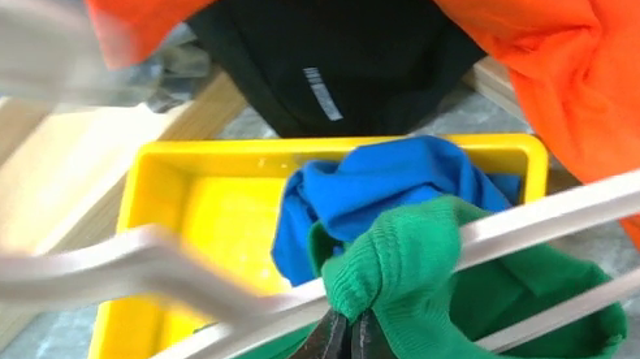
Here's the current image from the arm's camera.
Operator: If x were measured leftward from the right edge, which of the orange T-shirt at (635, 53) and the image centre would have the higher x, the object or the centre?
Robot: The centre.
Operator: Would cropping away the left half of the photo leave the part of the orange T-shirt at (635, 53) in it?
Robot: Yes.
